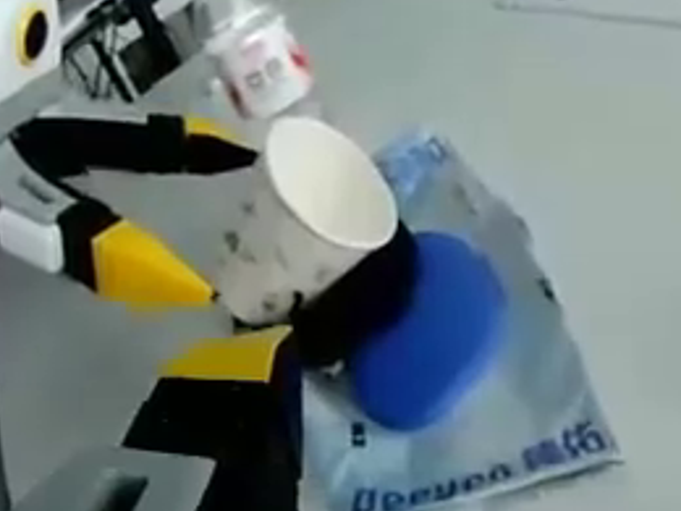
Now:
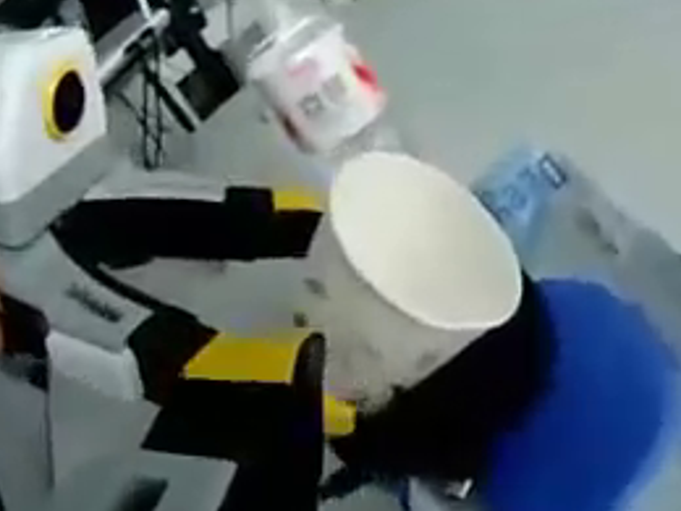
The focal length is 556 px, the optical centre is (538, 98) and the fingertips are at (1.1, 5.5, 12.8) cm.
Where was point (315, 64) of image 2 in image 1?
[262, 46]
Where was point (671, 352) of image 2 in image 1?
[503, 292]
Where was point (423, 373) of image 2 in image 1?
[319, 286]
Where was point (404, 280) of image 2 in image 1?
[314, 210]
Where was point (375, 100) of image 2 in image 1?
[305, 81]
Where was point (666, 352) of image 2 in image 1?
[499, 291]
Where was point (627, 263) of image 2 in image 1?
[482, 224]
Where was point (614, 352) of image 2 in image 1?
[461, 289]
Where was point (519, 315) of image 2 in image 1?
[393, 245]
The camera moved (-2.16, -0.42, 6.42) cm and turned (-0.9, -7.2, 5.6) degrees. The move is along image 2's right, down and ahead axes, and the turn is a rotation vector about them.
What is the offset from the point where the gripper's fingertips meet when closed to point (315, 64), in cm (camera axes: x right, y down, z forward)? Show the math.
Match in image 1: (262, 46)
Lens distortion: too large to triangulate
Depth ≈ 24.6 cm
Right of the camera ≈ -10.5 cm
Down from the camera ≈ -1.6 cm
Offset = (right, down, depth) - fingertips = (-10.5, -1.6, 24.6) - (1.1, 5.5, 12.8) = (-11.6, -7.1, 11.8) cm
Between the fingers? no
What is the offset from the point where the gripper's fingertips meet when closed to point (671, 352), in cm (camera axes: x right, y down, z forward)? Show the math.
Match in image 1: (503, 292)
Lens distortion: too large to triangulate
Depth ≈ 16.2 cm
Right of the camera ≈ 4.3 cm
Down from the camera ≈ 8.2 cm
Offset = (right, down, depth) - fingertips = (4.3, 8.2, 16.2) - (1.1, 5.5, 12.8) = (3.2, 2.7, 3.4) cm
Between the fingers? no
